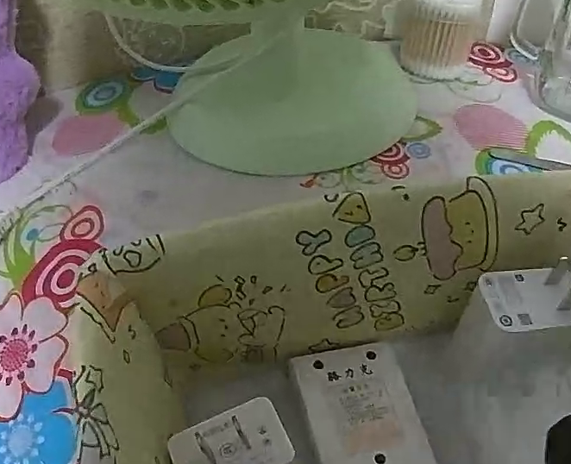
Euclidean point (176, 442)–point (372, 90) (meters): 0.276
point (428, 239) depth (meters): 0.187
point (382, 230) vs point (241, 385) nearer: point (382, 230)
depth at point (130, 400) (meters): 0.152
farther from viewpoint point (323, 324) vs point (176, 442): point (323, 324)
point (372, 90) depth from viewpoint (meters): 0.361
